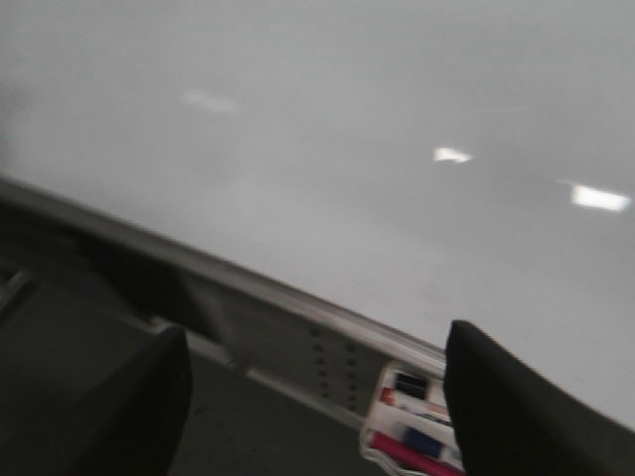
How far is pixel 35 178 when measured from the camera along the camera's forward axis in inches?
16.03

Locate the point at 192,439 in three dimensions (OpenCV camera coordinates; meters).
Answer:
(-0.293, 0.484, 1.118)

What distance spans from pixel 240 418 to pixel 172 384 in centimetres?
113.0

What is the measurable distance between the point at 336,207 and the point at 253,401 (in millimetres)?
959

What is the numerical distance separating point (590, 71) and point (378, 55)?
113 millimetres

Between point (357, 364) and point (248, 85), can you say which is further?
point (357, 364)

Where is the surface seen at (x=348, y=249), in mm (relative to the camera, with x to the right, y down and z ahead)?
(18, 14, 319)

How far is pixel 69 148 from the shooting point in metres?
0.385

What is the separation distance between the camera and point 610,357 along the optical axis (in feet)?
0.900

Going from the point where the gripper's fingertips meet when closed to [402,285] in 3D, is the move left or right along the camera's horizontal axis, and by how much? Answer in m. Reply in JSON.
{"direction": "right", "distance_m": 0.051}

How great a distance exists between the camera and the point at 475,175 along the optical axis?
28.2cm

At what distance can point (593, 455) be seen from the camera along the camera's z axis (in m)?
0.065

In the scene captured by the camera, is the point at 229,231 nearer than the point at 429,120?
No

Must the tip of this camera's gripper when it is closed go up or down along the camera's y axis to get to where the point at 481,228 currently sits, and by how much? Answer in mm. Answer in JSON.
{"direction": "up", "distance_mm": 31}

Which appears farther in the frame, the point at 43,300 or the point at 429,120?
the point at 43,300

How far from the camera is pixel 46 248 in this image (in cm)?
63.7

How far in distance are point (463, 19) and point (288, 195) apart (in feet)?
0.487

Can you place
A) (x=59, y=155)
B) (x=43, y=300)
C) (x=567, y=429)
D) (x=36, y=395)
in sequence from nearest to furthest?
(x=567, y=429) → (x=59, y=155) → (x=36, y=395) → (x=43, y=300)

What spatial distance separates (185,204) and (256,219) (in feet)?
0.194

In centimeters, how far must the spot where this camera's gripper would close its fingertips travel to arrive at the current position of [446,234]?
19.4

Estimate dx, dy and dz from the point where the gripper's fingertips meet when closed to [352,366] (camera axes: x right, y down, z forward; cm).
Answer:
(3.4, 12.0, 41.6)

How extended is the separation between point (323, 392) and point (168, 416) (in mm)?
609

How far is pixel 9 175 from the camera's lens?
418 mm

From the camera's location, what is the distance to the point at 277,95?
1.031 feet

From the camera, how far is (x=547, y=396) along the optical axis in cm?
8.2

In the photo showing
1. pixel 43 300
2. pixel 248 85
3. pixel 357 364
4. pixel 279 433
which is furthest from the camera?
pixel 43 300

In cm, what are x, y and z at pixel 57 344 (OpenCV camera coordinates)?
(-68.7, 30.4, 127.4)
